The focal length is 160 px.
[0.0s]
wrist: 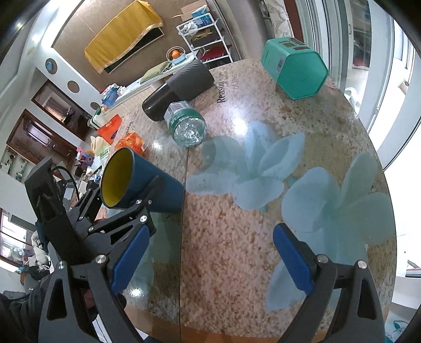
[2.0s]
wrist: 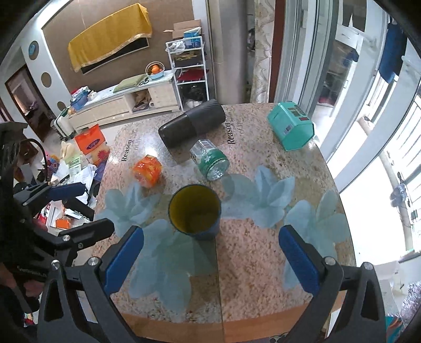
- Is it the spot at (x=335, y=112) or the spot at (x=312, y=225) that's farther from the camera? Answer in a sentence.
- The spot at (x=335, y=112) is deeper.
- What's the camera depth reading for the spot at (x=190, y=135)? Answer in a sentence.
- Its depth is about 40.7 cm.
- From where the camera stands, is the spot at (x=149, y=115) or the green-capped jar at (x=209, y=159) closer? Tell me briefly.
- The green-capped jar at (x=209, y=159), I think.
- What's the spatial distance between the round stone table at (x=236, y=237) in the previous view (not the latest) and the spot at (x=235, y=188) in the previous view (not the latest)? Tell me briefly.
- 6.9 cm
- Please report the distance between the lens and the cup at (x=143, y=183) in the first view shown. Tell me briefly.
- About 16.4 cm from the camera.
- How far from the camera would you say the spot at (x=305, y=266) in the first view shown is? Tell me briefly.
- Depth: 6.5 cm.
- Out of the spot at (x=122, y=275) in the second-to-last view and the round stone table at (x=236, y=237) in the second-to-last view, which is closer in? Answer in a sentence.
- The closer one is the spot at (x=122, y=275) in the second-to-last view.
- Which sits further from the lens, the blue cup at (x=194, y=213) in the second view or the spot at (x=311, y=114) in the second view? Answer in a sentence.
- The farther one is the spot at (x=311, y=114) in the second view.
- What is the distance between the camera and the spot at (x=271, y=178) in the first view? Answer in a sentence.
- It's roughly 21.3 cm from the lens.
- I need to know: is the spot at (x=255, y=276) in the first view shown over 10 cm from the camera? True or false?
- true
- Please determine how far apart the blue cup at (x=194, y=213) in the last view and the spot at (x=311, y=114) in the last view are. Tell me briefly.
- Roughly 114.1 cm.
